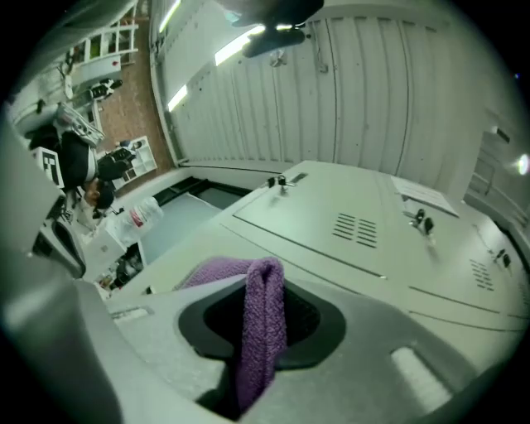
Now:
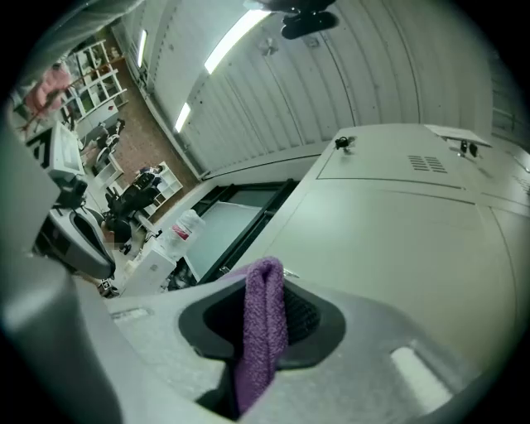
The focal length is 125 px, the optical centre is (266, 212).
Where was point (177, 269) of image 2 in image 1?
[128, 254]
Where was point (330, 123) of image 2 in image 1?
[312, 148]
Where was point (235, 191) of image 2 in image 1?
[207, 187]
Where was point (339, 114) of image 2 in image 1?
[322, 142]
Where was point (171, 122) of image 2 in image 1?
[166, 98]
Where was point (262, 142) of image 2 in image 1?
[245, 147]
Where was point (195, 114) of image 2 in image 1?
[190, 99]
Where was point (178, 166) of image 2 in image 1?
[158, 145]
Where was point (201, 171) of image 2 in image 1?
[180, 156]
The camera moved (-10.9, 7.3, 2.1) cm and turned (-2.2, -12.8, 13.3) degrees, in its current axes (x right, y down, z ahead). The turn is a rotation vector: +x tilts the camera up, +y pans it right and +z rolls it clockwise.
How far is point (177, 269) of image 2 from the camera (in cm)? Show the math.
Match in image 1: (128, 254)
Lens distortion: too large to triangulate
Depth by eye: about 179.4 cm
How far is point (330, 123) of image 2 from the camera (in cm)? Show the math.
Match in image 1: (312, 148)
Lens distortion: too large to triangulate
Depth by eye: about 126.0 cm
